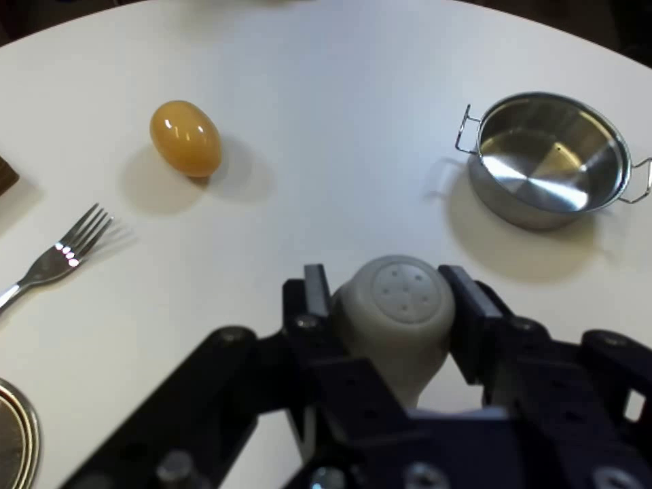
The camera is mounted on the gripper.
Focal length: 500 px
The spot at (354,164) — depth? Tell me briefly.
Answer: It's roughly 37.7 centimetres from the lens.
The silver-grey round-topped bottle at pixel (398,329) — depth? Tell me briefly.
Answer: It's roughly 12.9 centimetres from the lens.
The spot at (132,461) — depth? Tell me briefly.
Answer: It's roughly 8.1 centimetres from the lens.
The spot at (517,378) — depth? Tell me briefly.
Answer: It's roughly 10.5 centimetres from the lens.
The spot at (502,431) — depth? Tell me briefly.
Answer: It's roughly 9.7 centimetres from the lens.
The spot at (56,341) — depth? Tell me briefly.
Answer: It's roughly 30.3 centimetres from the lens.
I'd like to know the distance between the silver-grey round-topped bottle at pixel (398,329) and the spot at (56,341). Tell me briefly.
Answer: About 26.0 centimetres.
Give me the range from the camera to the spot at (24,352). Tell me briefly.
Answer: 29.9 centimetres, roughly.
